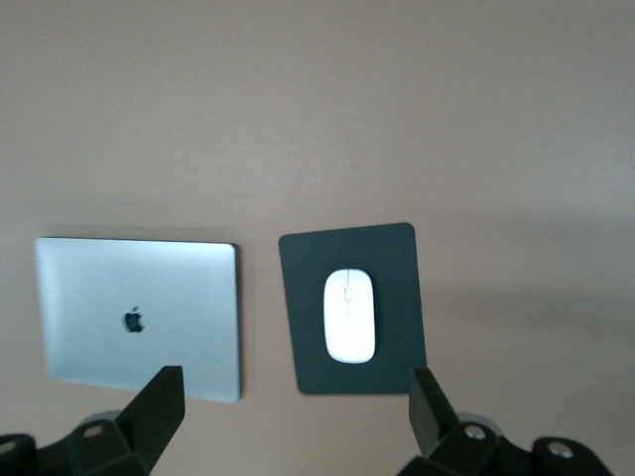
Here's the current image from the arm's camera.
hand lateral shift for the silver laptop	Left 24.7 centimetres
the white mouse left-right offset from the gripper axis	Right 4.3 centimetres
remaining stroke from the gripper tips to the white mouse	27.9 centimetres
